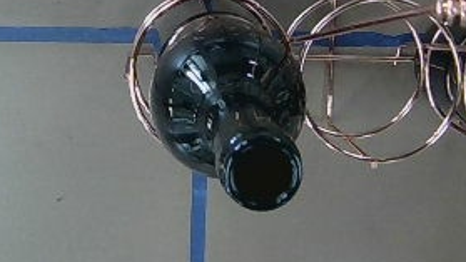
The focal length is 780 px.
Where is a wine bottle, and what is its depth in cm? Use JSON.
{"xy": [226, 92], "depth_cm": 32.5}
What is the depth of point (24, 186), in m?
0.51
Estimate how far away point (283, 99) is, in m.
0.34
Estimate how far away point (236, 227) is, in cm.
51.9
